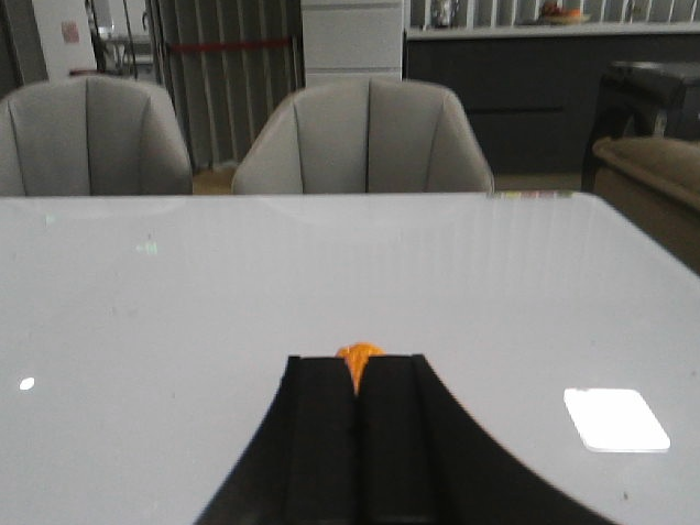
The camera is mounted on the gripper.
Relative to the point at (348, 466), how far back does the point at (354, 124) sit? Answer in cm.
98.7
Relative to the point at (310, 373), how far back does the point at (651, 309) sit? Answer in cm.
43.8
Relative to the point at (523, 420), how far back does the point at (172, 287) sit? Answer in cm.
20.8
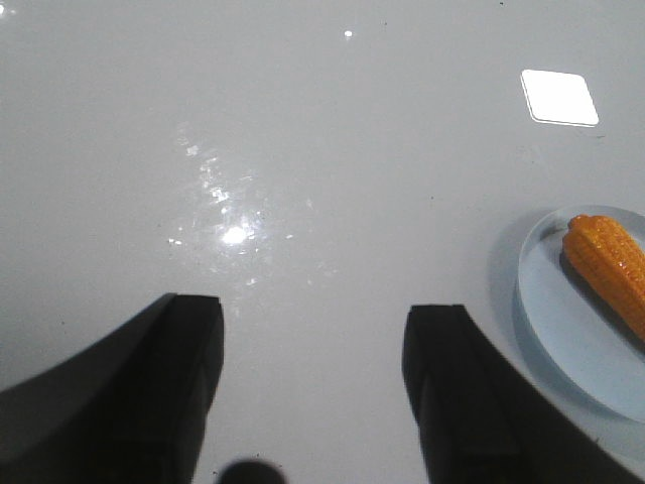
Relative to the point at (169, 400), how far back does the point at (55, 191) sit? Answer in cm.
31.6
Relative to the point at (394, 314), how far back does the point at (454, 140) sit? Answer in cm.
10.6
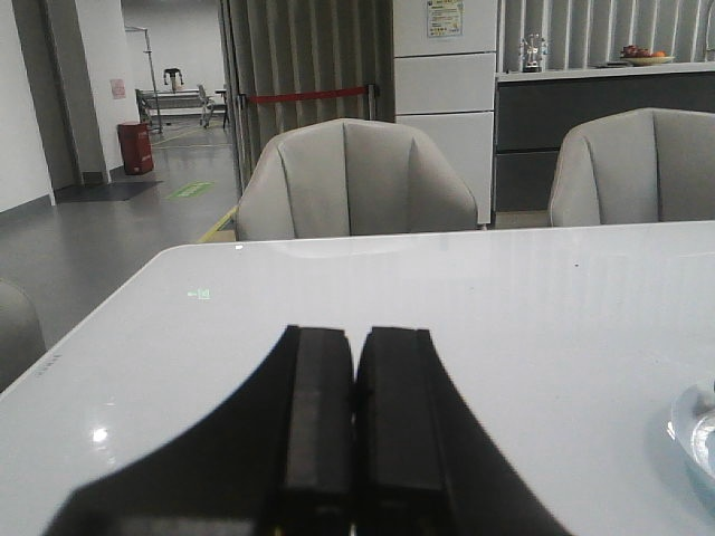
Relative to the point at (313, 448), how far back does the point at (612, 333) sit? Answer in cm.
47.9
